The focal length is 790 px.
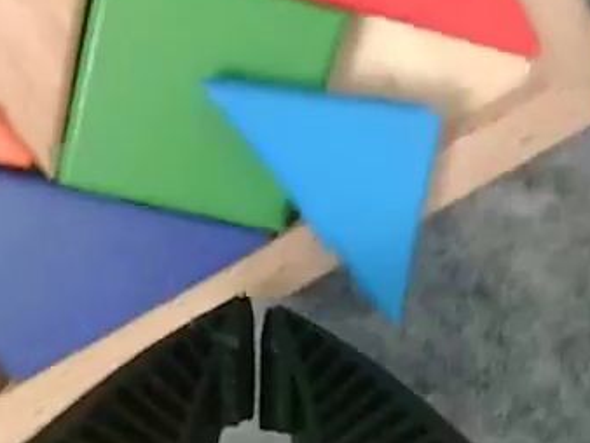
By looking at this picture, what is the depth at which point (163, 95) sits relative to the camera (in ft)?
0.392

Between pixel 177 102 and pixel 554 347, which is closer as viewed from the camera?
pixel 177 102

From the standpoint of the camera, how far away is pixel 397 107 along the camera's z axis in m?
0.120

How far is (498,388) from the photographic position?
0.153m

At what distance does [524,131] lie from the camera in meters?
0.129

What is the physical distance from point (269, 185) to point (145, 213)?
20mm

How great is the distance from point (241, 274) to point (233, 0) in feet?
0.148

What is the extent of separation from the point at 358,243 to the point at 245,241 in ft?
0.062

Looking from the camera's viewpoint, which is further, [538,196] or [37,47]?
[538,196]

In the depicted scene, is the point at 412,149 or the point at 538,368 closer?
the point at 412,149

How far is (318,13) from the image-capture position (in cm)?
11.9

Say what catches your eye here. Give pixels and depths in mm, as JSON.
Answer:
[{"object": "light blue triangle", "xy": [346, 173], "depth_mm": 121}]

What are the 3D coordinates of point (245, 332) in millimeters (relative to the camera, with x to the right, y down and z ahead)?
(-8, 17, 120)

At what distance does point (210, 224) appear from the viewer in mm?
128

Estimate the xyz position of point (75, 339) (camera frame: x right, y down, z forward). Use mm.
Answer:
(-37, 20, 134)

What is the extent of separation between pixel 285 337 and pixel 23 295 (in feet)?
0.147

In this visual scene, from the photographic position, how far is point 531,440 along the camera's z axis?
0.515 ft

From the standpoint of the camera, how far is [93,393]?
4.01 inches
